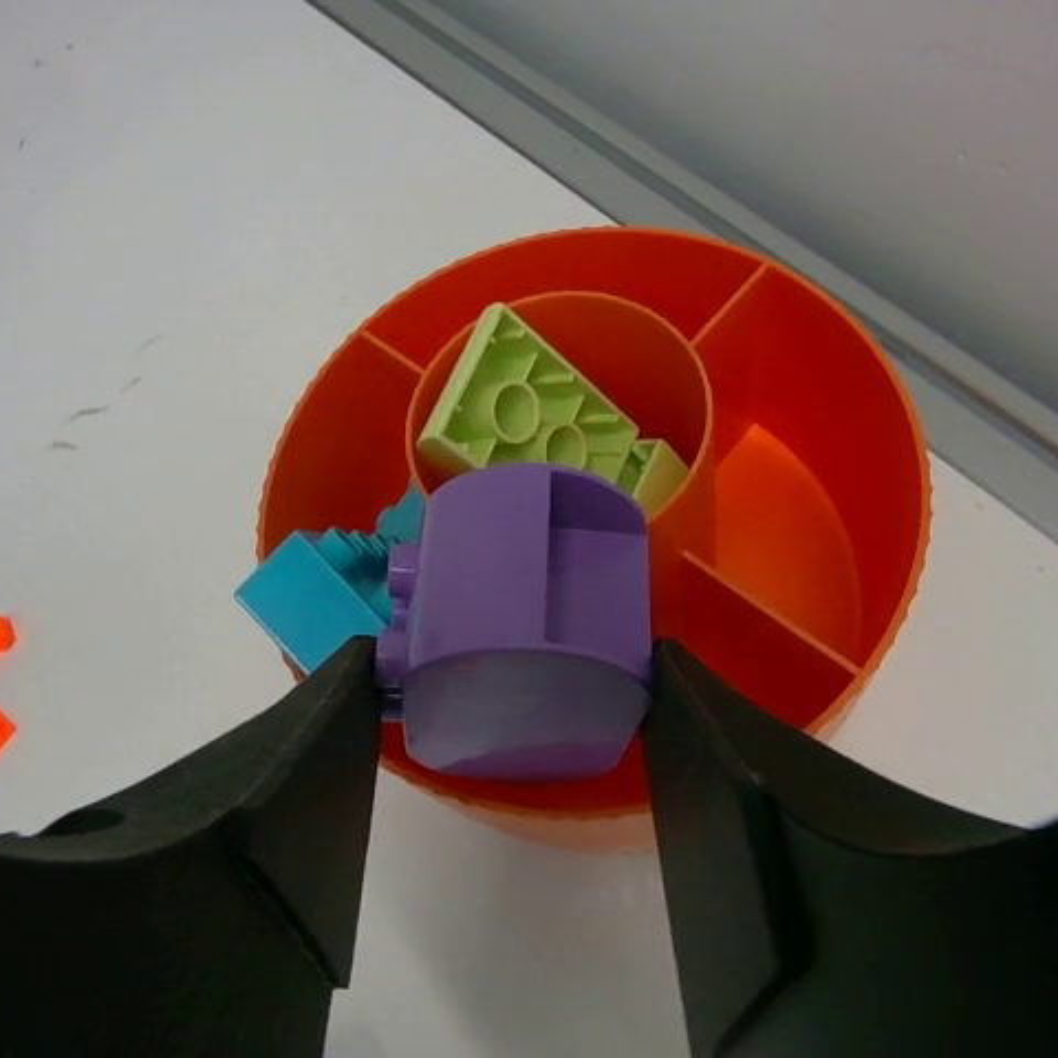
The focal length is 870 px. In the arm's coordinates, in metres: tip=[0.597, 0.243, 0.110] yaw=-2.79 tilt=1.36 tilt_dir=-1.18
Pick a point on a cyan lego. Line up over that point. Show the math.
Cyan lego: pixel (318, 591)
Where the gripper would land: (511, 665)
Error right in the image ≈ -0.040 m
Error up in the image ≈ 0.021 m
Image right, in the arm's axes = (cos(yaw), sin(yaw)) = (cos(-2.79), sin(-2.79)) = (-0.939, -0.344)
Image up, in the arm's axes = (-sin(yaw), cos(yaw)) = (0.344, -0.939)
Move = error right × image right + error up × image up = -0.040 × (-0.939, -0.344) + 0.021 × (0.344, -0.939) = (0.045, -0.006) m
Target = tip + move = (0.597, 0.243) + (0.045, -0.006) = (0.642, 0.237) m
Length of the move = √(0.045² + (-0.006)²) = 0.045 m
Lined up before moving (within 0.02 m)? 0.045 ≥ 0.02, so no
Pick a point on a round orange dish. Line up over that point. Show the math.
Round orange dish: pixel (865, 397)
Where the gripper would land: (511, 665)
Error right in the image ≈ 0.078 m
Error up in the image ≈ 0.075 m
Image right, in the arm's axes = (cos(yaw), sin(yaw)) = (cos(-2.79), sin(-2.79)) = (-0.939, -0.344)
Image up, in the arm's axes = (-sin(yaw), cos(yaw)) = (0.344, -0.939)
Move = error right × image right + error up × image up = 0.078 × (-0.939, -0.344) + 0.075 × (0.344, -0.939) = (-0.047, -0.097) m
Target = tip + move = (0.597, 0.243) + (-0.047, -0.097) = (0.550, 0.146) m
Length of the move = √((-0.047)² + (-0.097)²) = 0.108 m
Lined up before moving (within 0.02 m)? 0.108 ≥ 0.02, so no
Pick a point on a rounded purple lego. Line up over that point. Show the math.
Rounded purple lego: pixel (530, 596)
Where the gripper would land: (511, 665)
Error right in the image ≈ 0.008 m
Error up in the image ≈ 0.000 m
Image right, in the arm's axes = (cos(yaw), sin(yaw)) = (cos(-2.79), sin(-2.79)) = (-0.939, -0.344)
Image up, in the arm's axes = (-sin(yaw), cos(yaw)) = (0.344, -0.939)
Move = error right × image right + error up × image up = 0.008 × (-0.939, -0.344) + 0.000 × (0.344, -0.939) = (-0.008, -0.003) m
Target = tip + move = (0.597, 0.243) + (-0.008, -0.003) = (0.589, 0.240) m
Length of the move = √((-0.008)² + (-0.003)²) = 0.009 m
Lined up before moving (within 0.02 m)? 0.009 < 0.02, so yes
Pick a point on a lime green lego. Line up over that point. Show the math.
Lime green lego: pixel (541, 419)
Where the gripper would land: (511, 665)
Error right in the image ≈ 0.004 m
Error up in the image ≈ 0.058 m
Image right, in the arm's axes = (cos(yaw), sin(yaw)) = (cos(-2.79), sin(-2.79)) = (-0.939, -0.344)
Image up, in the arm's axes = (-sin(yaw), cos(yaw)) = (0.344, -0.939)
Move = error right × image right + error up × image up = 0.004 × (-0.939, -0.344) + 0.058 × (0.344, -0.939) = (0.016, -0.056) m
Target = tip + move = (0.597, 0.243) + (0.016, -0.056) = (0.613, 0.187) m
Length of the move = √(0.016² + (-0.056)²) = 0.058 m
Lined up before moving (within 0.02 m)? 0.058 ≥ 0.02, so no
